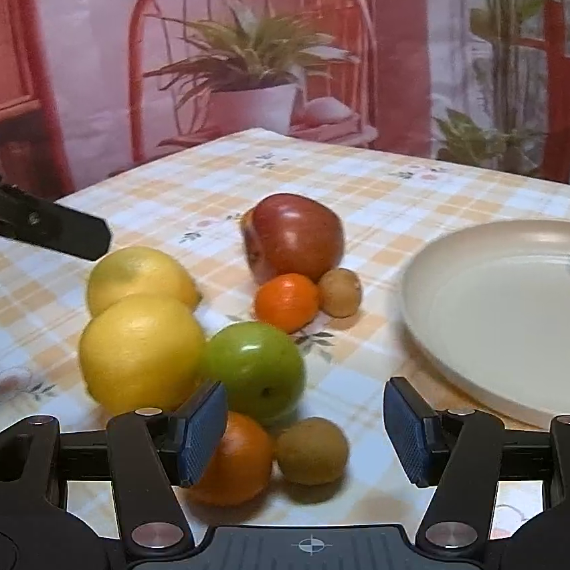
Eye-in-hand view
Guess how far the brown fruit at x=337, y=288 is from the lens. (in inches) 10.8
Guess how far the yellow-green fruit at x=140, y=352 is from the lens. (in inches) 7.8
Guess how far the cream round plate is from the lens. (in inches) 10.6
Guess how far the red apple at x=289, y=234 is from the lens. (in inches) 11.0
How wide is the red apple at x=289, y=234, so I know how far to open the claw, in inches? 2.4
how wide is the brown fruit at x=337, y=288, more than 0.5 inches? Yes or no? Yes
